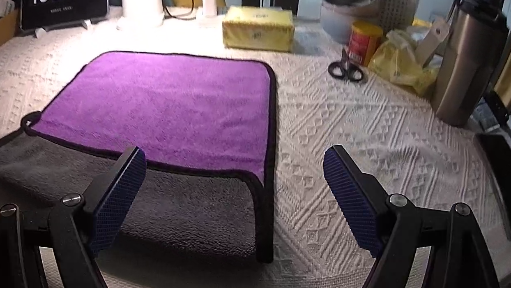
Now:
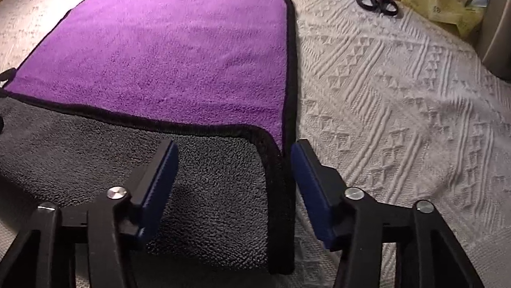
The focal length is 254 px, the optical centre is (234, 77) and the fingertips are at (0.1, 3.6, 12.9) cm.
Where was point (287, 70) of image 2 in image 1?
[268, 131]
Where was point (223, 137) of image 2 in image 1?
[223, 177]
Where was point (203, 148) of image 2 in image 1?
[209, 184]
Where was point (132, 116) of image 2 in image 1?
[155, 162]
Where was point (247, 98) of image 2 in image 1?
[239, 151]
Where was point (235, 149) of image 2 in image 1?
[232, 185]
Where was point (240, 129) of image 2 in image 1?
[234, 172]
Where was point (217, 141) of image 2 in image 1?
[219, 180]
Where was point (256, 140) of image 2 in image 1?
[246, 179]
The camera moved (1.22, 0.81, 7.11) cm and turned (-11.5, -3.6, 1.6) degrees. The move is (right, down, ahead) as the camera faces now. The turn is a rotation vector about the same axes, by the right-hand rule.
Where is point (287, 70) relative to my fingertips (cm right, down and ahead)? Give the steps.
Same point in image 1: (268, 131)
Lens distortion: small
With the camera's turn undone = (268, 131) rotated by (11.5, 3.6, -1.6) degrees = (284, 78)
Disparity in y = 78 - 70 = 8 px, too small to triangulate
Depth by eye ≈ 19.6 cm
Right of the camera = (x - centre x) * depth / focal length = (287 - 234) * 19.6 / 254 = 4.1 cm
Down from the camera = (y - centre y) * depth / focal length = (70 - 77) * 19.6 / 254 = -0.5 cm
From the fingertips = (right, down, depth) - fingertips = (4.1, -0.5, 19.6) - (0.1, 3.6, 12.9) = (4.0, -4.1, 6.7) cm
If I closed now, would that point be between the fingertips? no
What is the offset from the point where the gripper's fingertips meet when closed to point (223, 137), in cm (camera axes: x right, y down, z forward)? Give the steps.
Same point in image 1: (223, 177)
Lens distortion: small
With the camera's turn undone = (223, 177) rotated by (11.5, 3.6, -1.6) degrees = (241, 122)
Disparity in x = 241 - 223 = 18 px
Pixels from centre = 241 - 234 = 7 px
Depth = (focal length * move right - pixels from centre * move ahead) / disparity = (254 * 1.22 - 7 * 7.11) / 18 = (309.88 - 49.77) / 18 = 260.11 / 18 = 14.5 cm
Right of the camera = (x - centre x) * depth / focal length = (223 - 234) * 14.5 / 254 = -0.6 cm
Down from the camera = (y - centre y) * depth / focal length = (137 - 77) * 14.5 / 254 = 3.4 cm
From the fingertips = (right, down, depth) - fingertips = (-0.6, 3.4, 14.5) - (0.1, 3.6, 12.9) = (-0.7, -0.2, 1.6) cm
If I closed now, would that point be between the fingertips? maybe
